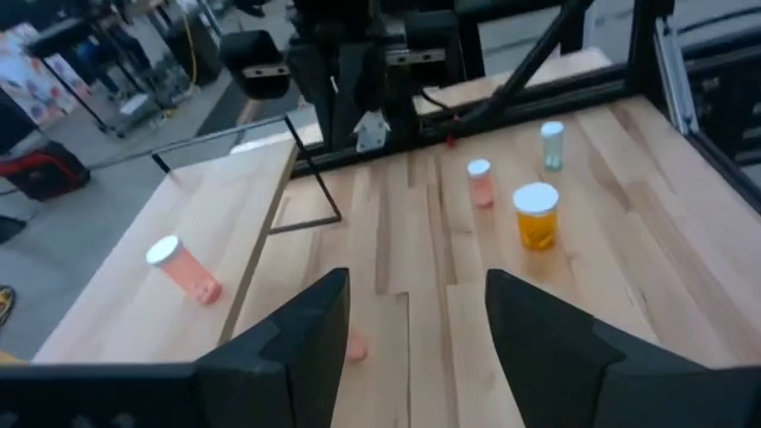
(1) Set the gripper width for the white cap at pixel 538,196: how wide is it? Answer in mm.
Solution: Roughly 44 millimetres
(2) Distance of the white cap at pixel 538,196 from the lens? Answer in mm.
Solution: Roughly 399 millimetres
